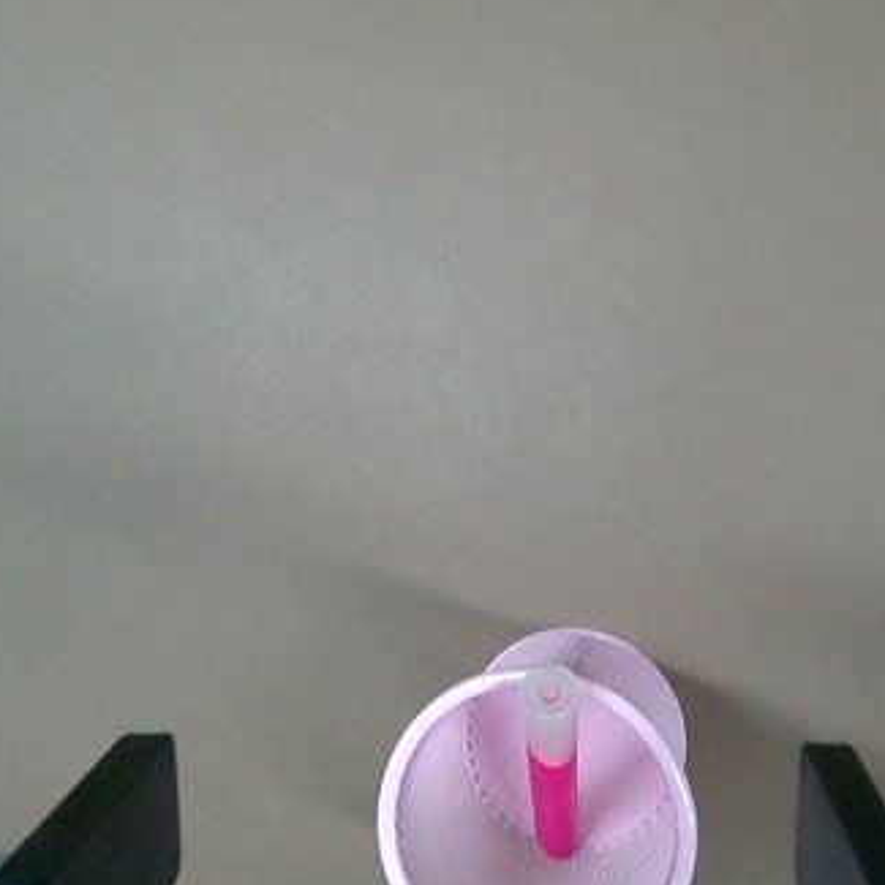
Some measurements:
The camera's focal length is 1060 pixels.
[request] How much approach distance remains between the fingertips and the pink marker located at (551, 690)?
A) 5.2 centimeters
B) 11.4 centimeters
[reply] B
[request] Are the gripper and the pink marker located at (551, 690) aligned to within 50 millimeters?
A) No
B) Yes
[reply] B
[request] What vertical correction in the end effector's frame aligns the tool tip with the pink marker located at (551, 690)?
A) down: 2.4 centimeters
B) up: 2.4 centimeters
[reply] A
